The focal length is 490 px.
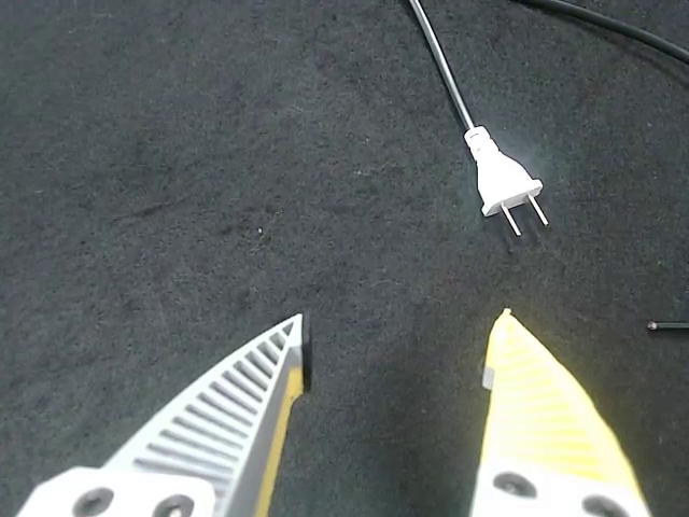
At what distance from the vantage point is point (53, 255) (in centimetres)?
19.2

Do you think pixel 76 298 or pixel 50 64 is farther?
pixel 50 64

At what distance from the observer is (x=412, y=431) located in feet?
0.588

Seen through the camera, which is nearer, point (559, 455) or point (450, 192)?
point (559, 455)

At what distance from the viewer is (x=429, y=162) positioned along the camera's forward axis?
214mm

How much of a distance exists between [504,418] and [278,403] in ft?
0.150

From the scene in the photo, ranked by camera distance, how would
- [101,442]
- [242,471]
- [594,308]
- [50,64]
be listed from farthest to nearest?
[50,64], [594,308], [101,442], [242,471]

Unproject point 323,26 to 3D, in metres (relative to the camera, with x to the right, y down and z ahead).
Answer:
(-0.005, -0.108, 0.234)

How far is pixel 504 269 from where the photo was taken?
0.658 feet

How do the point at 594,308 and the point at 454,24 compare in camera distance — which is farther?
the point at 454,24

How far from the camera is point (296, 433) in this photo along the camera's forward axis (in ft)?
0.579

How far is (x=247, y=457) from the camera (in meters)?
0.084

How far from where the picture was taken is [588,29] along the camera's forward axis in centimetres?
24.2

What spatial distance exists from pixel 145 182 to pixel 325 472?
0.440 ft

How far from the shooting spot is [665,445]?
18.3 centimetres

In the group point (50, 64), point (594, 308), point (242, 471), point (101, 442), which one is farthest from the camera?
point (50, 64)

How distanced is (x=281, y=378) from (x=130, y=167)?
139 mm

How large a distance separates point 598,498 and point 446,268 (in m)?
0.131

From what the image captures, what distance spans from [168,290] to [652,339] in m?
0.192

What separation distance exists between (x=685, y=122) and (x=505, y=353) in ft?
0.611

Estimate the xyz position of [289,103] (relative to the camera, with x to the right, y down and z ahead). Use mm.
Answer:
(-20, -67, 220)

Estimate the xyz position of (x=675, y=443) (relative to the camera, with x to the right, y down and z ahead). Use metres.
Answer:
(0.129, 0.072, 0.183)

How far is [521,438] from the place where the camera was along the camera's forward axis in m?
0.090
